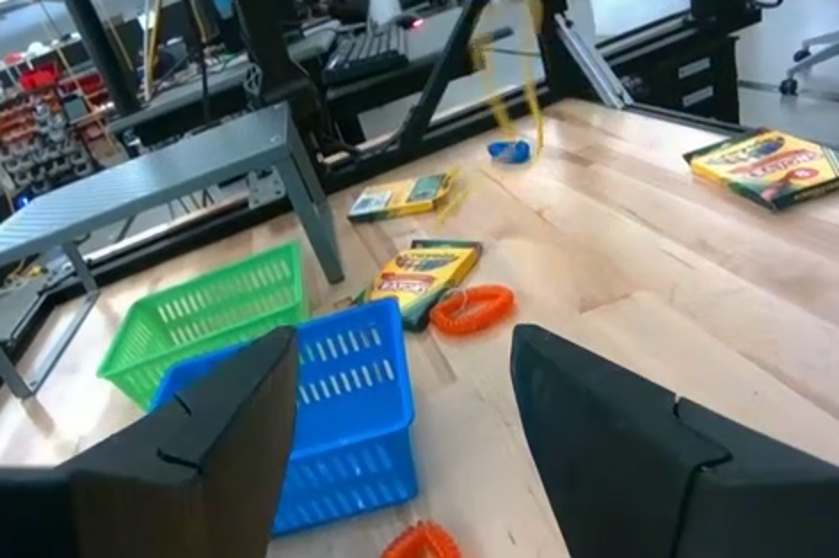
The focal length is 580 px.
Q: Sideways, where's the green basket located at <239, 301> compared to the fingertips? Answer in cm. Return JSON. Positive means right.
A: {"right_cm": -11.1}
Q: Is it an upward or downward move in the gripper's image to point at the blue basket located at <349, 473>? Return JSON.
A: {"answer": "down"}
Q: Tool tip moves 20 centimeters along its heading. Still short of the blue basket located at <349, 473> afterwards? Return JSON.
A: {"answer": false}
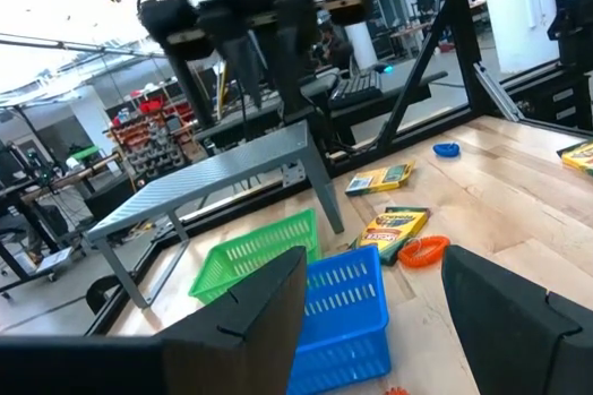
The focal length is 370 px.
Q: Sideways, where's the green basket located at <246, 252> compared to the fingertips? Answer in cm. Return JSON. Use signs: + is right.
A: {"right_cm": -14.3}
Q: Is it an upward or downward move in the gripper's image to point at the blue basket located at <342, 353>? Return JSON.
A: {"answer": "down"}
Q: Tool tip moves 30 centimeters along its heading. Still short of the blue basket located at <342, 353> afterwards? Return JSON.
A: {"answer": false}
